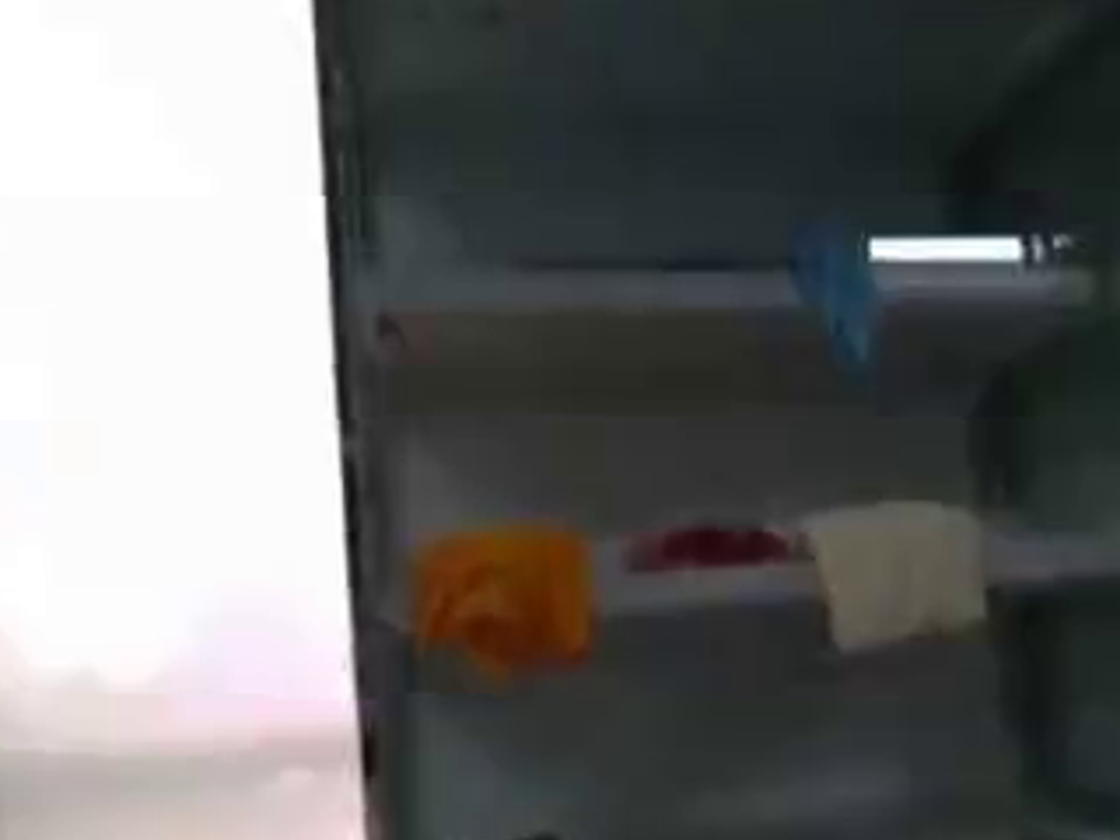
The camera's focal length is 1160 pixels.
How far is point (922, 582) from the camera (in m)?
1.320
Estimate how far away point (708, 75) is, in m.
1.543
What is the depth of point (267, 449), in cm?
170.7
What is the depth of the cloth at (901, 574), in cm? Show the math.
Physical span ≈ 15.2 cm
Endpoints: (887, 506), (915, 636)
Span in pixels = √((915 − 887)² + (636 − 506)²) = 133 px
Depth = focal length × physical span ÷ span in pixels = 1160 × 15.2 ÷ 133 = 132.6 cm
